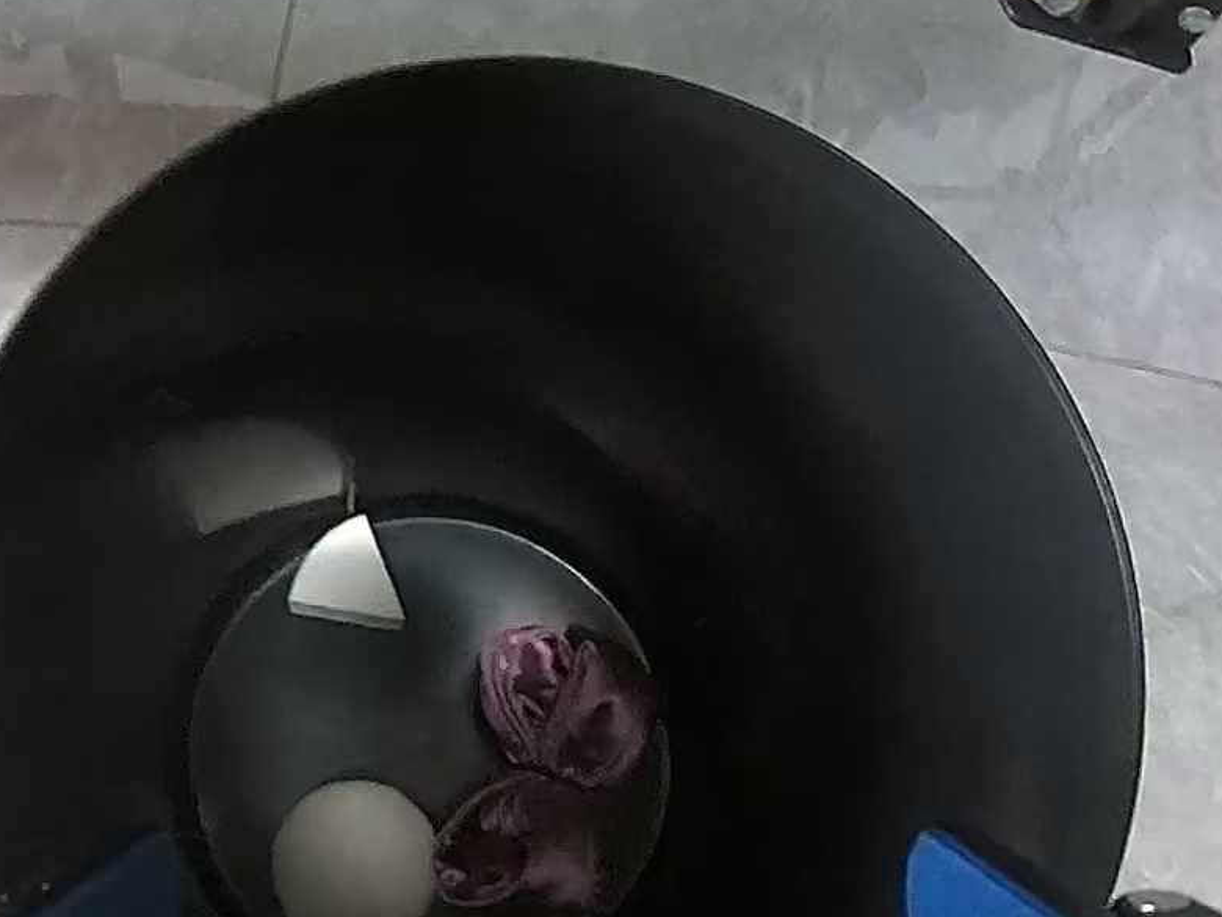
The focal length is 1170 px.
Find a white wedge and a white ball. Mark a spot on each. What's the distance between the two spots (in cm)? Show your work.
White wedge: at (350, 577), depth ≈ 44.1 cm
White ball: at (350, 862), depth ≈ 41.5 cm
Gap across the image ≈ 10.4 cm
Depth gap = 44.1 − 41.5 = 2.6 cm
Distance = √(gap across the image² + depth gap²) = √(10.4² + 2.6²) = 10.7 cm
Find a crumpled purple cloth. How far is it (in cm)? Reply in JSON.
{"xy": [566, 710], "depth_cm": 42.4}
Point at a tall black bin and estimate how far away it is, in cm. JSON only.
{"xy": [871, 318], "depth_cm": 24.6}
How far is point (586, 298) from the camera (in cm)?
28.5
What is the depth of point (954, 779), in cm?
25.2
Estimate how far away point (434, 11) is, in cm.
53.3
